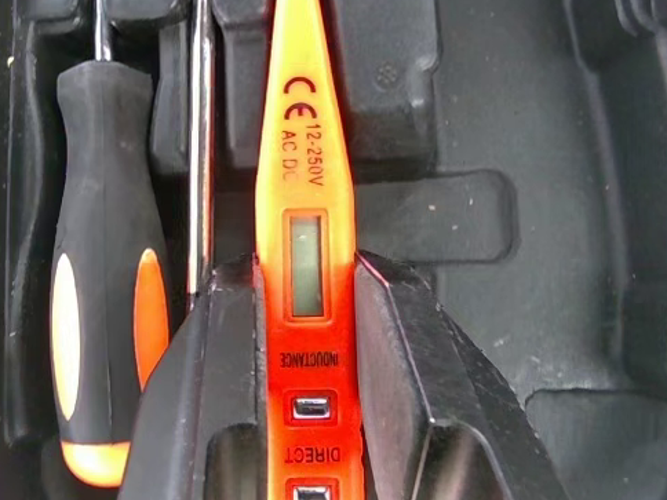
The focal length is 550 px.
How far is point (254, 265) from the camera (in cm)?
9.3
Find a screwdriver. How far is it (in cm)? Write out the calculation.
Position in the image: (101, 284)
Endpoints: (109, 26), (109, 486)
Size in the image = 486 - 26 = 460 px
True size ~ 9.1 cm
Depth = focal length * true size / size in the image = 550 * 9.1 / 460 = 10.9 cm
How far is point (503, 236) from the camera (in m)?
0.111
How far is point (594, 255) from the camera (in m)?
0.107
